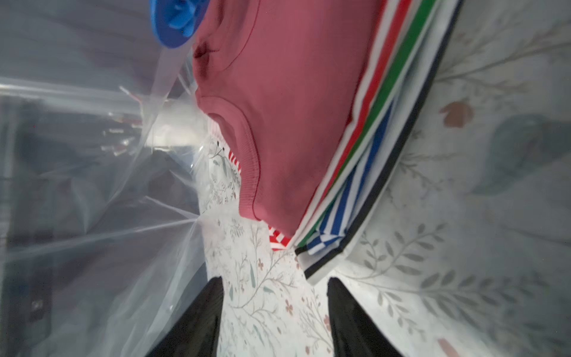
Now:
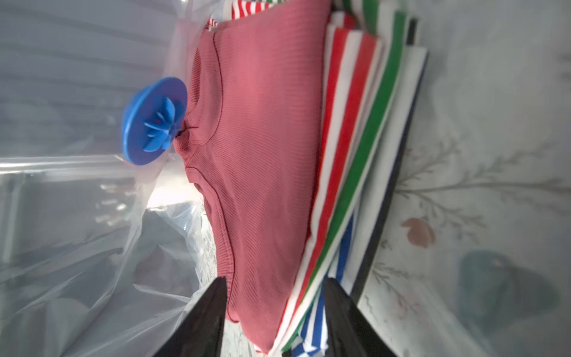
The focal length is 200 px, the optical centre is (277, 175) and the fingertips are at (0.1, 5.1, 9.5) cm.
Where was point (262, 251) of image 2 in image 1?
[295, 145]
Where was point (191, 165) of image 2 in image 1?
[208, 94]
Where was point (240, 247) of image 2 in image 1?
[267, 154]
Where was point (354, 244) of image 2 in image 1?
[387, 136]
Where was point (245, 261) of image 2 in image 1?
[273, 163]
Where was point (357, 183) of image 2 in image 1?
[402, 66]
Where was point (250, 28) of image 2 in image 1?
out of view
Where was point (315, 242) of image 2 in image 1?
[355, 126]
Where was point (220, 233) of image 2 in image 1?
[245, 143]
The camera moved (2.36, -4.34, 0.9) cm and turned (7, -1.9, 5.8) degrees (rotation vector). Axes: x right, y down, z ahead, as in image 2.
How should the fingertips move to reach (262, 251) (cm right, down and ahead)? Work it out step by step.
Match in image 1: (295, 145)
Lens distortion: small, but non-square pixels can throw off triangulation
Estimated depth ≈ 12.1 cm
Right of the camera ≈ -0.9 cm
Down from the camera ≈ 4.3 cm
From the fingertips = (right, down, depth) - fingertips = (-0.9, 4.3, 12.1) - (0.1, 5.1, 9.5) = (-1.0, -0.8, 2.6) cm
Between the fingers? no
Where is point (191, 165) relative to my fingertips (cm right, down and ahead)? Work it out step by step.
Match in image 1: (208, 94)
Lens distortion: small, but non-square pixels can throw off triangulation
Estimated depth ≈ 24.2 cm
Right of the camera ≈ -10.3 cm
Down from the camera ≈ -1.1 cm
From the fingertips = (right, down, depth) - fingertips = (-10.3, -1.1, 24.2) - (0.1, 5.1, 9.5) = (-10.4, -6.2, 14.7) cm
Between the fingers? no
